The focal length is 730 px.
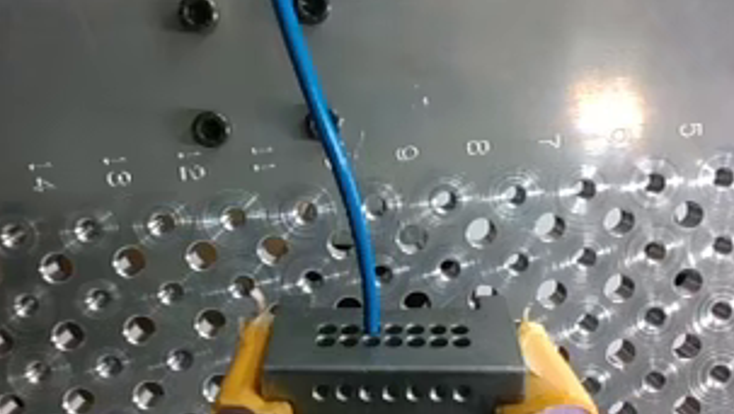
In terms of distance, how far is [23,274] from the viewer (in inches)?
8.13

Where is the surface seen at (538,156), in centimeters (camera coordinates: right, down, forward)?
(4.9, -1.4, 20.7)

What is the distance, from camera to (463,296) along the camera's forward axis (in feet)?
0.697

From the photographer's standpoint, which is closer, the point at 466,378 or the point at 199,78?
the point at 466,378

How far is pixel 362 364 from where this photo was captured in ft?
0.370

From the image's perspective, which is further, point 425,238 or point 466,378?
point 425,238

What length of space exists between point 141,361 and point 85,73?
0.082m

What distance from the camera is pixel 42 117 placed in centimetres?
20.0

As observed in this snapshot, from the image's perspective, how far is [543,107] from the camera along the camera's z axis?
20.5cm

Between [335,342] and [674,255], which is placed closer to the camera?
[335,342]

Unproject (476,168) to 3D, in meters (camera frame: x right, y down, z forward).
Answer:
(0.031, -0.011, 0.207)

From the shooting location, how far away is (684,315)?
0.707 feet

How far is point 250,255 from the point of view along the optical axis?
0.208 m

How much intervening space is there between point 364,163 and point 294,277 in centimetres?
3.9

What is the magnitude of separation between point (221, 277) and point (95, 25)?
7.5 cm

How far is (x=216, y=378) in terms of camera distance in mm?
216

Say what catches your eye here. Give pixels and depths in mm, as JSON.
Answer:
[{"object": "grey connector", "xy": [393, 359], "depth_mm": 114}]

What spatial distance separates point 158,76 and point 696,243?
0.160 m
